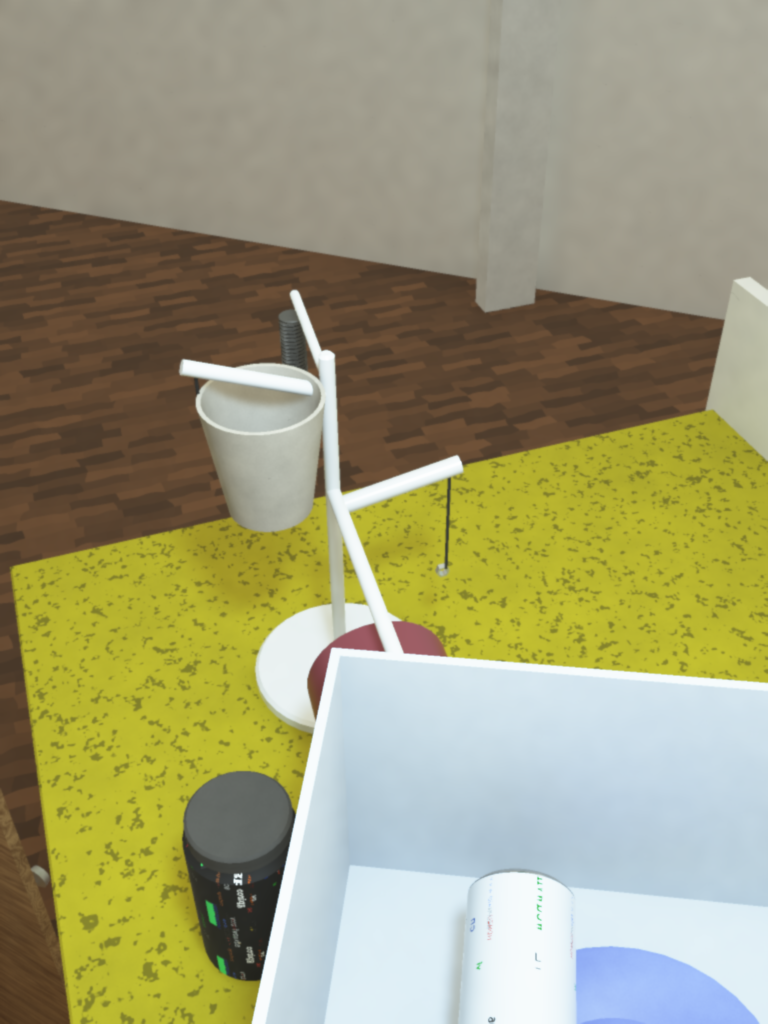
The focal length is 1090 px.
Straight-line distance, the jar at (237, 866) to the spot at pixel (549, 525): 0.541 m.
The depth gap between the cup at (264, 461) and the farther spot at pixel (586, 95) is 2.243 m.
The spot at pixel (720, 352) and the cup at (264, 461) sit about 0.674 m from each other.
